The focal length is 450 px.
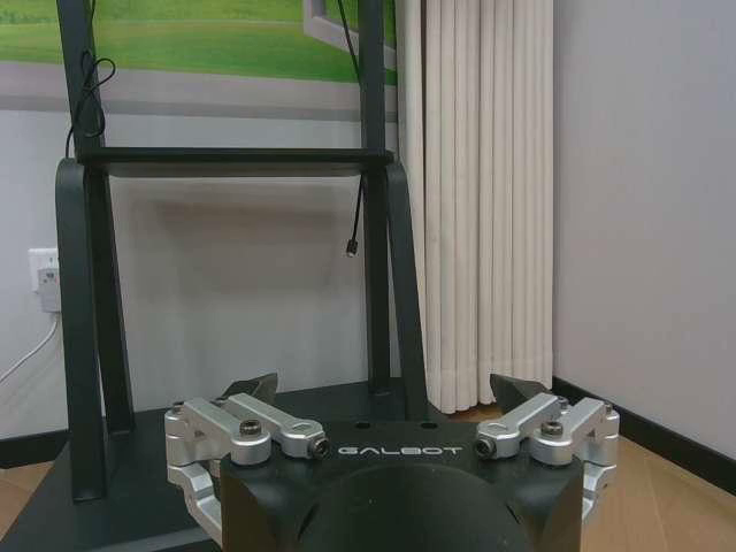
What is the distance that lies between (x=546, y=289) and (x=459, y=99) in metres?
0.48

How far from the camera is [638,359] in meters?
0.91

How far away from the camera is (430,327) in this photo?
3.244ft

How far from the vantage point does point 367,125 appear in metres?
0.90

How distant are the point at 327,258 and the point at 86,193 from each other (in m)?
0.51

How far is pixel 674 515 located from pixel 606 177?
63.7cm

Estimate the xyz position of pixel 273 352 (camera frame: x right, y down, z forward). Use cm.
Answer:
(-20.5, 16.8, 103.7)

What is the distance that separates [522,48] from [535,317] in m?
0.61

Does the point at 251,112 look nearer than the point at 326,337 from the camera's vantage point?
Yes

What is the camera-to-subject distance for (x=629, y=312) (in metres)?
0.92

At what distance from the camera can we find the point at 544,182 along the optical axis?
103.5cm

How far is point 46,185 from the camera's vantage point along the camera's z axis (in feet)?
2.79

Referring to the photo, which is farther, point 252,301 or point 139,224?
point 252,301

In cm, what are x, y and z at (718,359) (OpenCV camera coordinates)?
(61.4, 13.8, 76.9)

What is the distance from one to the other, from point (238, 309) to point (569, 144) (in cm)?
84.0

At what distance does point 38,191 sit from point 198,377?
1.580ft

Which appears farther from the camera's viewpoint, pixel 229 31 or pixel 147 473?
pixel 229 31

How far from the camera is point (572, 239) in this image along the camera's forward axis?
1043 mm

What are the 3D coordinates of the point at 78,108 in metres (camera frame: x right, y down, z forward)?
(-0.466, -0.281, 0.733)

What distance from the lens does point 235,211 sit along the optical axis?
3.179 feet

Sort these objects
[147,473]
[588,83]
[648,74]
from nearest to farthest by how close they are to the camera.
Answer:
[147,473], [648,74], [588,83]

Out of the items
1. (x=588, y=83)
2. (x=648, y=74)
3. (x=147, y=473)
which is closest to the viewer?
(x=147, y=473)

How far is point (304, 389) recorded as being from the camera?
1072mm
